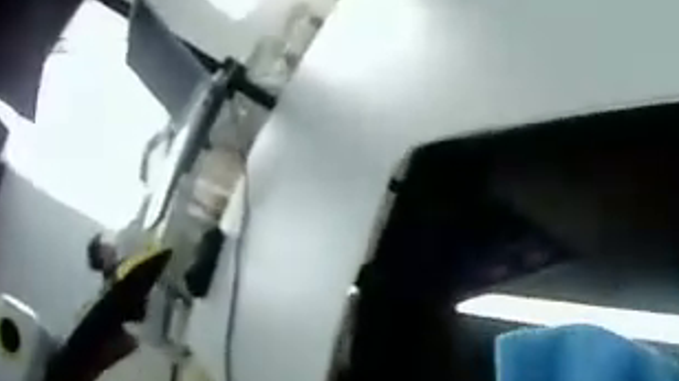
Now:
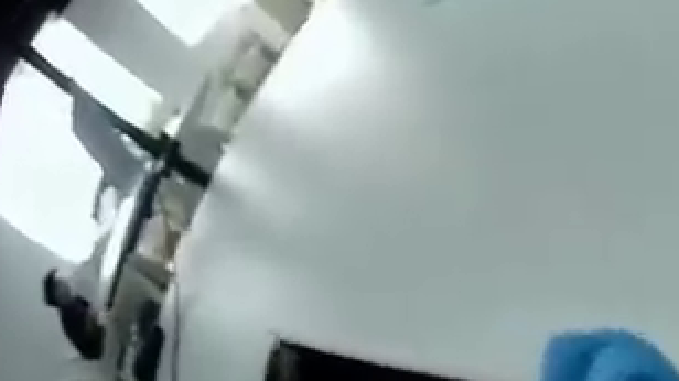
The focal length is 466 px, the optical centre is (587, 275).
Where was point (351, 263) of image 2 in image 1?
[518, 51]
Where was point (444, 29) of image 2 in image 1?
out of view
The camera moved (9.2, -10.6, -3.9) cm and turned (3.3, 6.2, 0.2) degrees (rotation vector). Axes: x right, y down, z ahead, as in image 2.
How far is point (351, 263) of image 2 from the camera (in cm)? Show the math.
Same point in image 1: (518, 51)
Lens distortion: too large to triangulate
Depth: about 28.3 cm
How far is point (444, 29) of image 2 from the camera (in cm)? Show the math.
Same point in image 1: out of view, so can't triangulate
Depth: about 37.1 cm
